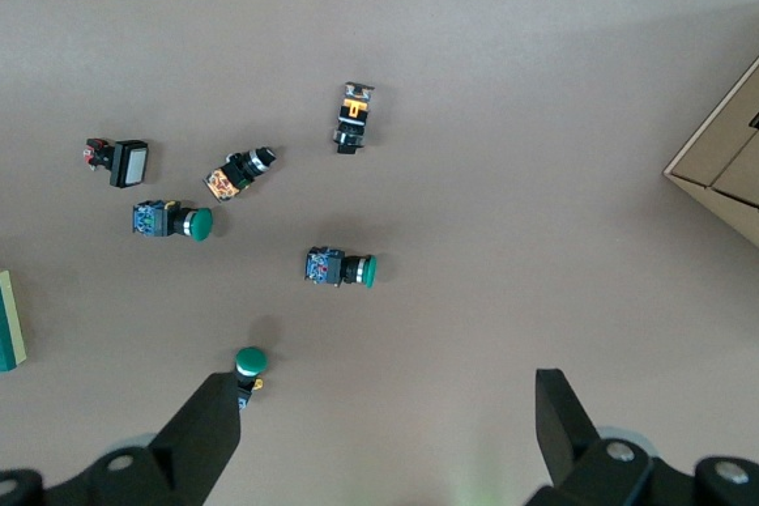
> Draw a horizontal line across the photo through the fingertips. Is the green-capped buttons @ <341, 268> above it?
yes
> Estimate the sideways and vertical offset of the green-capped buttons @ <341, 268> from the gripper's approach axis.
7.7 centimetres to the left / 7.3 centimetres down
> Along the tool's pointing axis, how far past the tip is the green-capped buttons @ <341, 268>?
41.2 centimetres
